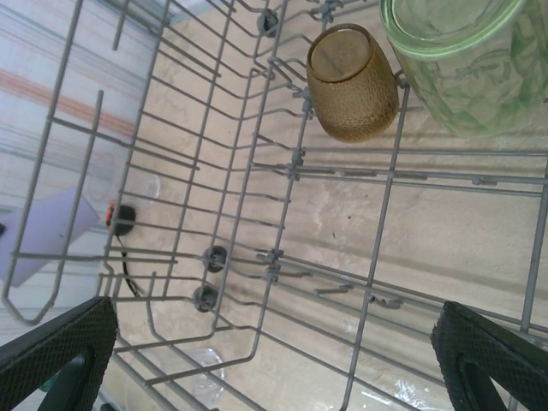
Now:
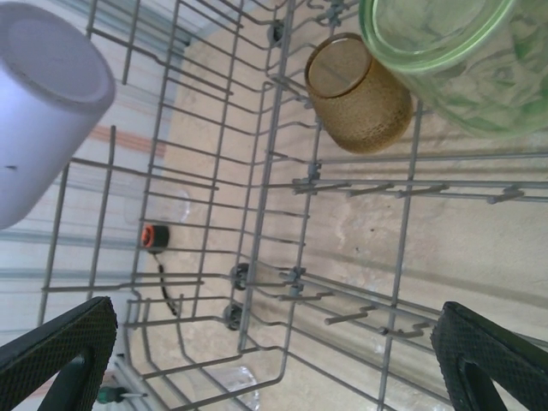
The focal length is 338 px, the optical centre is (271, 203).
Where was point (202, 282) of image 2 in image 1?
[175, 262]
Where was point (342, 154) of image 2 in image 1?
[325, 145]
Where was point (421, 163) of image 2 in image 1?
[401, 156]
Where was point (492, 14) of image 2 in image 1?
[502, 12]
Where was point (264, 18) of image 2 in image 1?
[256, 5]
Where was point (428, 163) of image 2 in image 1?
[407, 156]
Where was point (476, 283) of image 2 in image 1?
[443, 268]
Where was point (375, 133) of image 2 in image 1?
[365, 122]
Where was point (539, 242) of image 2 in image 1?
[499, 232]
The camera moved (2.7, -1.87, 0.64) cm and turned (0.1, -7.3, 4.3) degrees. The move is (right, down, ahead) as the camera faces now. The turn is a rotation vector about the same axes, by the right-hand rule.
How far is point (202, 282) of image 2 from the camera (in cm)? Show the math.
Same point in image 1: (175, 262)
Lens distortion: small
Corrected for the turn = (175, 262) rotated by (-0.1, 7.3, -4.3) degrees = (225, 266)
Disparity in x = 225 - 202 = 23 px
Pixels from centre = 225 - 271 = -46 px
Depth = (focal length · move right - pixels from centre · move ahead) / disparity = (338 · 2.7 - (-46) · 0.64) / 23 = (912.6 - (-29.44)) / 23 = 942.04 / 23 = 41.0 cm
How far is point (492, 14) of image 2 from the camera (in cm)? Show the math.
Same point in image 1: (502, 12)
Lens distortion: small
Corrected for the turn = (502, 12) rotated by (-0.1, 7.3, -4.3) degrees = (554, -27)
Disparity in x = 554 - 492 = 62 px
Pixels from centre = 554 - 271 = 283 px
Depth = (focal length · move right - pixels from centre · move ahead) / disparity = (338 · 2.7 - 283 · 0.64) / 62 = (912.6 - 181.12) / 62 = 731.48 / 62 = 11.8 cm
